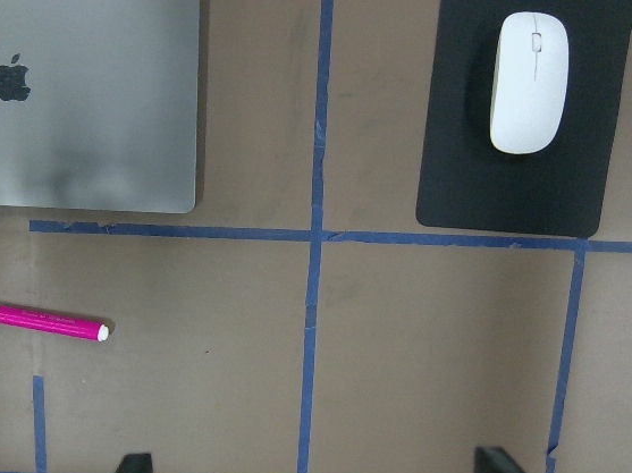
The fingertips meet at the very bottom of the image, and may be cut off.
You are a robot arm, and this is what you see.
### Quick sanity check: is the mouse closer than 20 cm to the end effector tips? (yes/no)
no

